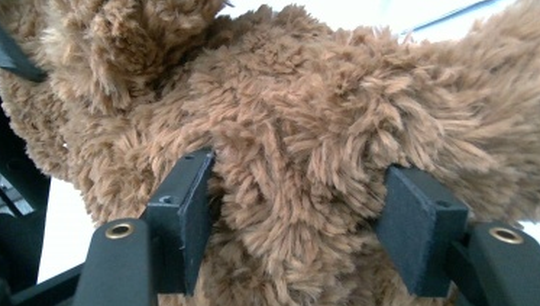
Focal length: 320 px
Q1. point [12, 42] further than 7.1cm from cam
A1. yes

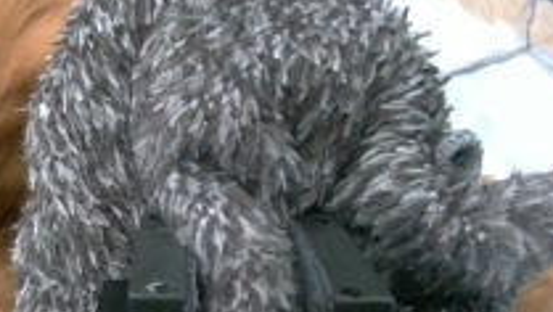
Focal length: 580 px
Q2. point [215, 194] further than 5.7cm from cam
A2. yes

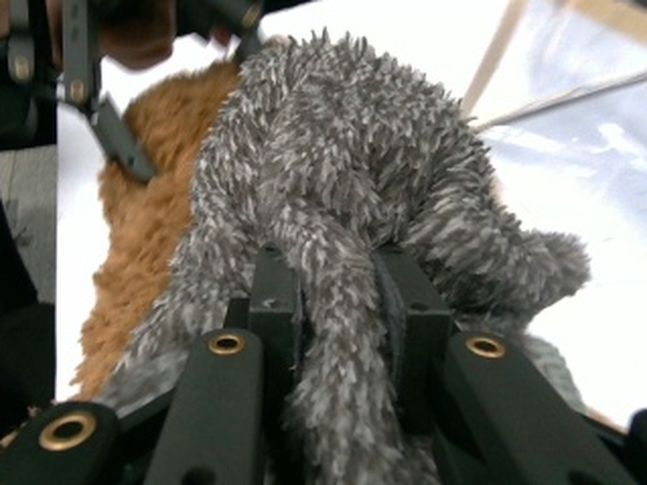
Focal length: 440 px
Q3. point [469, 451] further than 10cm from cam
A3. no

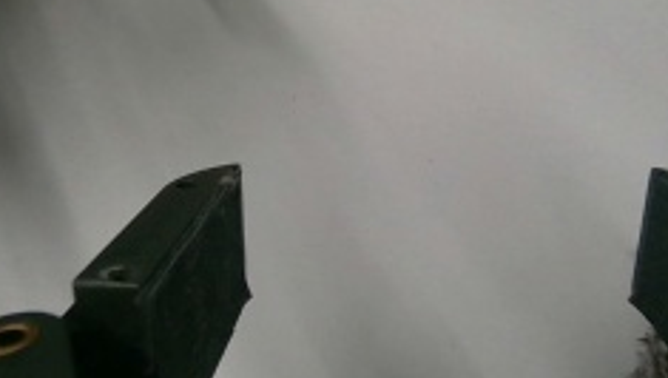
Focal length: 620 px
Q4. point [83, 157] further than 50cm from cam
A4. no

